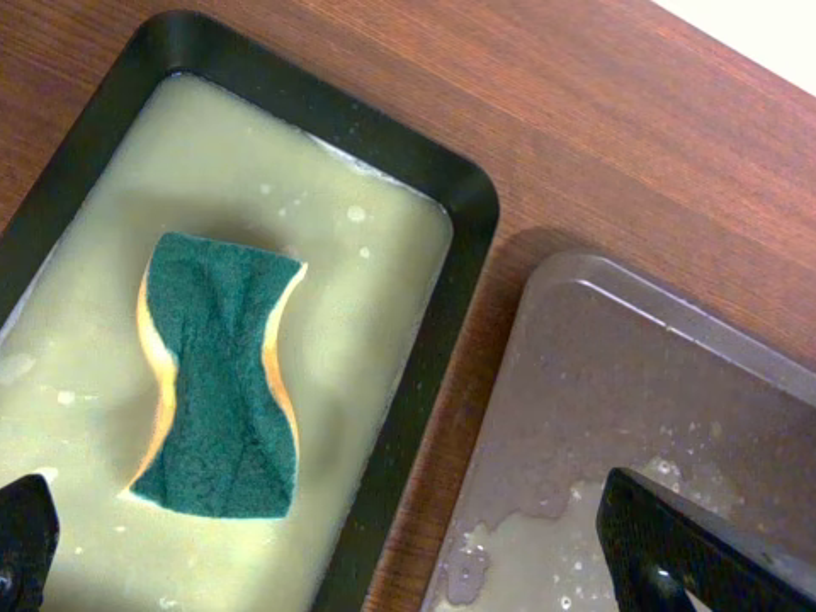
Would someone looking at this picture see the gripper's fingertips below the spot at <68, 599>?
no
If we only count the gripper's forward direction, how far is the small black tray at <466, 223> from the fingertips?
0.211 meters
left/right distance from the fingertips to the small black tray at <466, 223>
right by 0.071 meters
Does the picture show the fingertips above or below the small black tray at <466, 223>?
below
